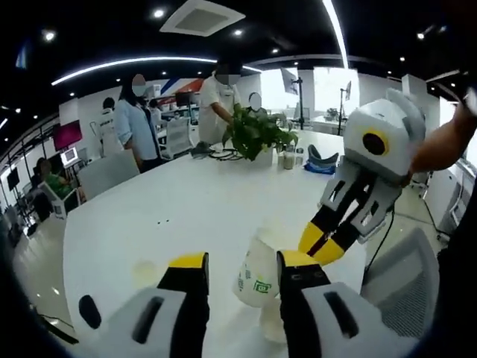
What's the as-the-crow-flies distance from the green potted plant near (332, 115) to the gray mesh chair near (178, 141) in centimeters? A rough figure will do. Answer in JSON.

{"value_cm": 371}

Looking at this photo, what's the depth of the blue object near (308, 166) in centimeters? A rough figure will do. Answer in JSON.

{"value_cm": 77}

